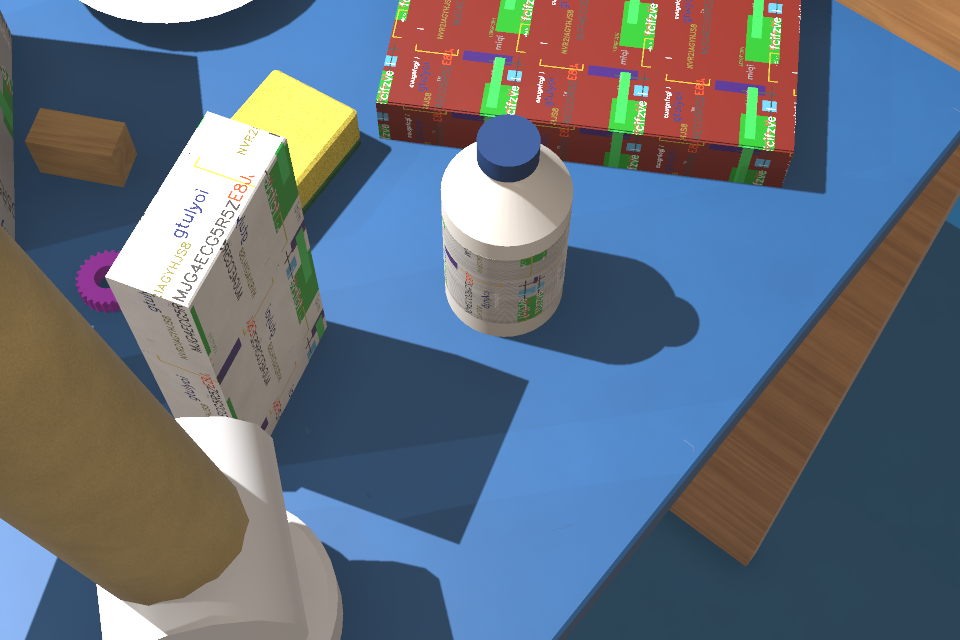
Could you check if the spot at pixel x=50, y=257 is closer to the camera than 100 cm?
Yes.
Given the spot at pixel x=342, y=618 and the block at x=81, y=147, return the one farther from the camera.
block at x=81, y=147
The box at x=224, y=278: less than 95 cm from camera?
Yes.
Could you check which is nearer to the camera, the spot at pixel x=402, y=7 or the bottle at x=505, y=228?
bottle at x=505, y=228
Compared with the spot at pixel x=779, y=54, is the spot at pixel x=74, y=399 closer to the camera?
Yes.
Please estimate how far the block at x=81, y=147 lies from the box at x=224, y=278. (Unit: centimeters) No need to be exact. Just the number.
23
